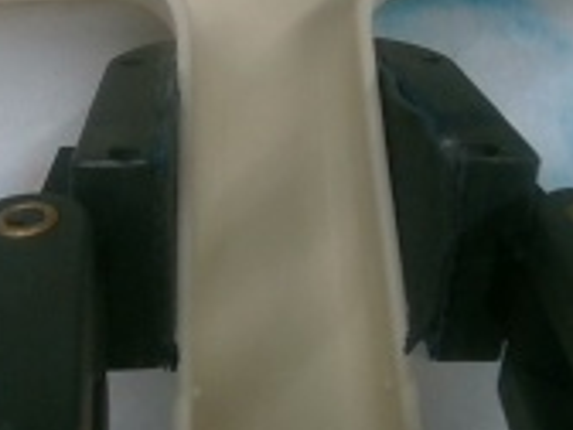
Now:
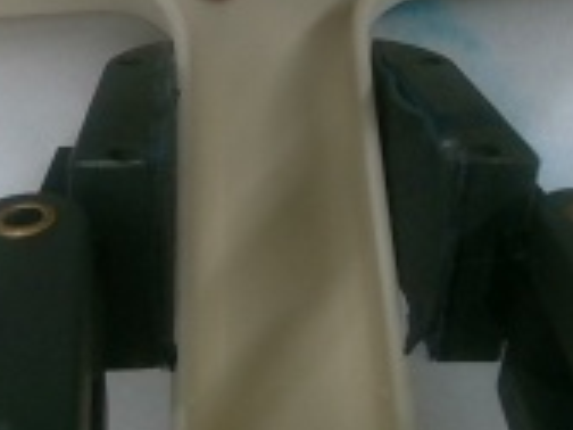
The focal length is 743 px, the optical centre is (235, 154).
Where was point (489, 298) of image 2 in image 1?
on the gripper
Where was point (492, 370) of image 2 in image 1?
on the gripper
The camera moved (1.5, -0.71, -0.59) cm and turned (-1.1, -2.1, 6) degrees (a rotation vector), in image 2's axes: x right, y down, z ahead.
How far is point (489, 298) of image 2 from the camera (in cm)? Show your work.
Same point in image 1: it moves with the camera, so can't triangulate
Estimated depth ≈ 7.8 cm
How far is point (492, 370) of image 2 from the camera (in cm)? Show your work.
Same point in image 1: it moves with the camera, so can't triangulate
Estimated depth ≈ 10.8 cm
